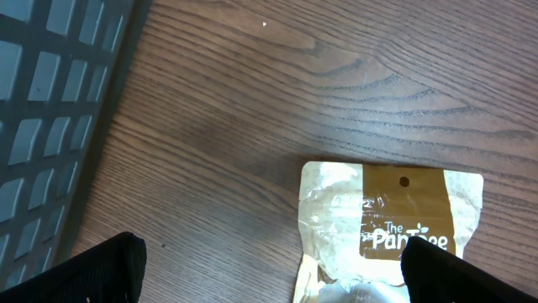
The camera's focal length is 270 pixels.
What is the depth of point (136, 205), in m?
0.25
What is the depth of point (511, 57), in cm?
21.0
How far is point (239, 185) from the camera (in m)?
0.24
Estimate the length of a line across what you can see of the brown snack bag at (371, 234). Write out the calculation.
Physical size ≈ 12.9 cm
Opposite edges: (300, 231), (467, 240)
Apparent size = √((467 − 300)² + (240 − 231)²) = 167 px
